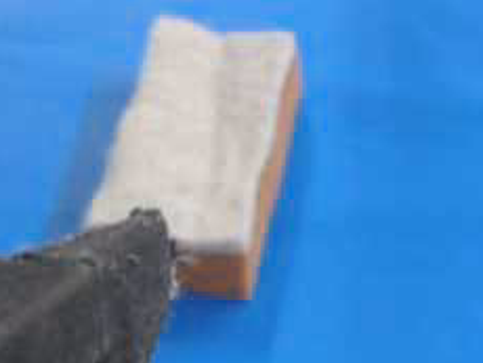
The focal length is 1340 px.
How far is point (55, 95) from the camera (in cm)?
50.1
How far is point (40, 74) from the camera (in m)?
0.51
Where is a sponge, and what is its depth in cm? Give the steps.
Position in the image: (206, 124)
Endpoints: (118, 131), (281, 172)
Apparent size = √((281 - 118)² + (172 - 131)²) = 168 px
Actual size ≈ 5.7 cm
Distance from the camera = focal length × actual size / apparent size = 1340 × 5.7 / 168 = 45.5 cm
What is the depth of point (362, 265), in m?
0.46
